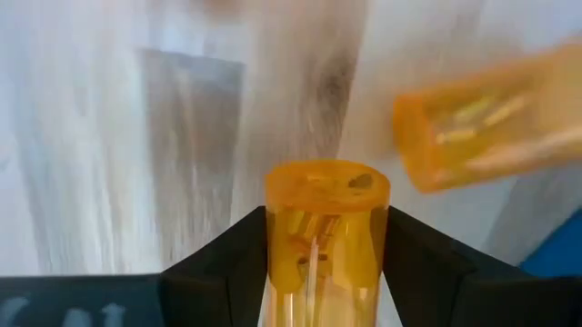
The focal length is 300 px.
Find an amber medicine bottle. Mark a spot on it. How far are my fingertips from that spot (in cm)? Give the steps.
Where the fingertips would meet: pixel (321, 217), depth ~ 11.0 cm
Amber medicine bottle: pixel (325, 231), depth ~ 8.3 cm
Ahead = object depth - fingertip depth = 8.3 - 11.0 = -2.7 cm
Right of the fingertips ~ -0.1 cm
Down from the fingertips ~ -0.1 cm
Straight-line distance = sqrt(ahead**2 + right**2 + down**2) = sqrt((-2.7)**2 + (-0.1)**2 + (-0.1)**2) = 2.7 cm
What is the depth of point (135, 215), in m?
0.137
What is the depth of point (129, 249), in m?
0.144
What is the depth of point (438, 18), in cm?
11.4
